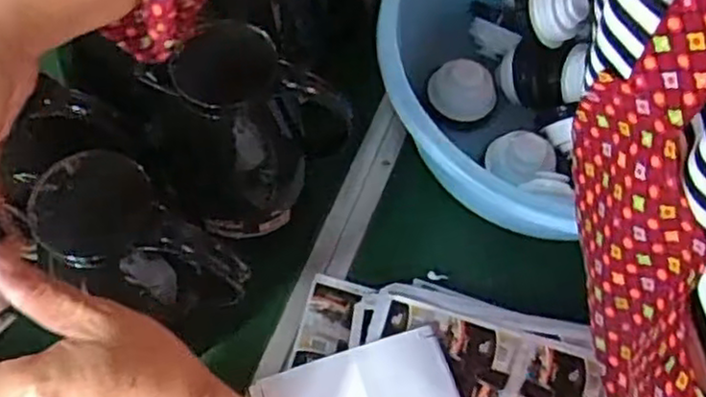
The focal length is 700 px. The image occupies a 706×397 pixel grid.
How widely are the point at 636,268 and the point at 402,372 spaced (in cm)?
27.6

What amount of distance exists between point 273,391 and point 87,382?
0.29 metres

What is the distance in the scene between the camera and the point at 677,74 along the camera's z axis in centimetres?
29.4

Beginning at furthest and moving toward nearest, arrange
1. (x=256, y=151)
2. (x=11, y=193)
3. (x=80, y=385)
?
(x=256, y=151)
(x=11, y=193)
(x=80, y=385)

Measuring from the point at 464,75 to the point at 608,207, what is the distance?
1.252ft

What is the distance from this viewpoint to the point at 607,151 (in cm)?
35.6

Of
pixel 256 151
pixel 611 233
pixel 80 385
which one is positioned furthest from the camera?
pixel 256 151

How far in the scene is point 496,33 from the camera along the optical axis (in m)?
0.74

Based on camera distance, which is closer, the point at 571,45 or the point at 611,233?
the point at 611,233

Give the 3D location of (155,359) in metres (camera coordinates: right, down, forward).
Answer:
(-0.092, 0.075, 0.327)

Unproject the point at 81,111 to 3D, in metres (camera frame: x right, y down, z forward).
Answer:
(-0.202, -0.065, 0.520)

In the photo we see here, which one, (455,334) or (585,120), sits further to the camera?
(455,334)

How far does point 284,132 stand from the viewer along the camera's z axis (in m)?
0.62

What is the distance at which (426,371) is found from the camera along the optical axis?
595 mm

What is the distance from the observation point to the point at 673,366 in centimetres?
30.6

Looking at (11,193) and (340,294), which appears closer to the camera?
(11,193)

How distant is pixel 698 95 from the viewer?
0.29m

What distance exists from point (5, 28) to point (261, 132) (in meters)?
0.33

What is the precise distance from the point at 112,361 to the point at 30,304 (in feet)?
0.15

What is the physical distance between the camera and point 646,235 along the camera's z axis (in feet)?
1.11

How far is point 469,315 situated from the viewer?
25.05 inches

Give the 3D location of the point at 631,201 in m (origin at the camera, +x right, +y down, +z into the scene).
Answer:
(0.135, 0.002, 0.339)

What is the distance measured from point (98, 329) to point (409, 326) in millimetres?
348
